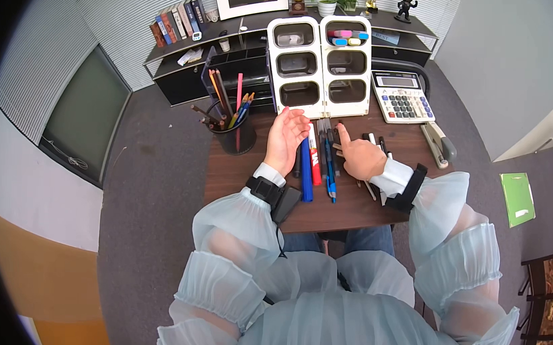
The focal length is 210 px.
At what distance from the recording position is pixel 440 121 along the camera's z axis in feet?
3.98

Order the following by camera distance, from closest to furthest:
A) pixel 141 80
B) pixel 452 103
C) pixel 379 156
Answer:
pixel 379 156, pixel 452 103, pixel 141 80

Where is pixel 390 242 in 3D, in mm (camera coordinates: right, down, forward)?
(344, 220, 539)

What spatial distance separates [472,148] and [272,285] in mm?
1663

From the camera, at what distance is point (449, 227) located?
0.20m

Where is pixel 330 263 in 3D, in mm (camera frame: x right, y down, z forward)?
(149, 260, 531)

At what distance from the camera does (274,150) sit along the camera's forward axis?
1.149 ft

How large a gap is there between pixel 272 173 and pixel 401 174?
0.698 ft

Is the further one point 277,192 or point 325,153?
point 325,153

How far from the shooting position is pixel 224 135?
42.0 centimetres

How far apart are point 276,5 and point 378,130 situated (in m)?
1.24

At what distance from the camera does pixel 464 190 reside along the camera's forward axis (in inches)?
7.87

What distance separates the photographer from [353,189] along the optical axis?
0.39 m

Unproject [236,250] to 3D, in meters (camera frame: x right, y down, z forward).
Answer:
(-0.069, 0.130, 0.325)

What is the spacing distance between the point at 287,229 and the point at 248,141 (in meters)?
0.21

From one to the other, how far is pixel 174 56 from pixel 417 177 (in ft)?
5.38

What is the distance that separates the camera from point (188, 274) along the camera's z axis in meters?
0.28

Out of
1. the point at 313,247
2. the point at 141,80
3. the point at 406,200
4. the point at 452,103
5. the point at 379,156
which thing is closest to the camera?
the point at 406,200

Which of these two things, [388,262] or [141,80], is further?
[141,80]

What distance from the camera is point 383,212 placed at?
0.36 m

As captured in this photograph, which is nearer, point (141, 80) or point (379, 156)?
point (379, 156)

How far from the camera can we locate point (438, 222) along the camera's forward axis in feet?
0.71

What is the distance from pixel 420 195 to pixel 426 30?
60.37 inches
